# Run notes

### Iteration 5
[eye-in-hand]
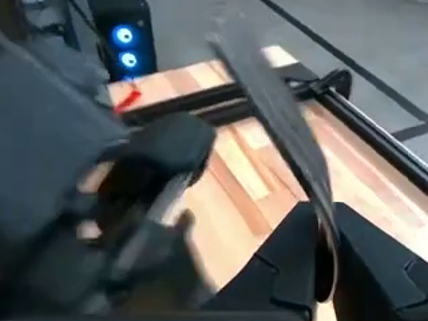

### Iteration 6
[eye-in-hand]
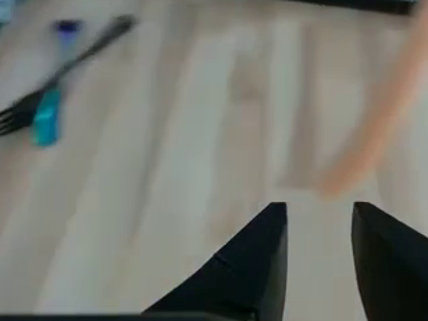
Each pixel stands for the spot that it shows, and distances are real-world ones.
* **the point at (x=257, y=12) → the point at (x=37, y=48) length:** 23.2 cm
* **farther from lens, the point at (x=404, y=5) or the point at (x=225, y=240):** The point at (x=404, y=5)
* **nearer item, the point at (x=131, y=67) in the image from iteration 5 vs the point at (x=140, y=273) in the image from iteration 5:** The point at (x=140, y=273) in the image from iteration 5
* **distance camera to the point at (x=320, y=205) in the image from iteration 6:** 33.1 cm
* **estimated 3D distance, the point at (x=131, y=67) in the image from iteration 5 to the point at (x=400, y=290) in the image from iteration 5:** 212.2 cm
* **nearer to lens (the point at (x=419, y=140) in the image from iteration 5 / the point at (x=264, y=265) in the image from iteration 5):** The point at (x=264, y=265) in the image from iteration 5
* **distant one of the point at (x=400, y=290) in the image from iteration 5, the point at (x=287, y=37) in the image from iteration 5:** The point at (x=287, y=37) in the image from iteration 5
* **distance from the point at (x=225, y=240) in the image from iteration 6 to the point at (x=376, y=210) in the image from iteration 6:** 22.4 cm
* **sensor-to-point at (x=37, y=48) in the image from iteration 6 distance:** 44.8 cm
